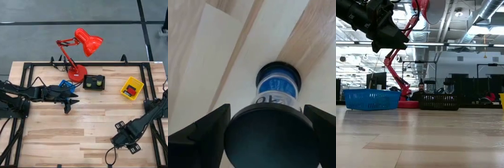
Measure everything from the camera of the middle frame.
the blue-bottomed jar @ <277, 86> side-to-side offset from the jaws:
Right by 0.4 inches.
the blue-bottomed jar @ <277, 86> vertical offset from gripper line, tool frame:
Up by 0.4 inches.
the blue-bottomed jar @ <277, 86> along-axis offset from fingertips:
0.8 inches.
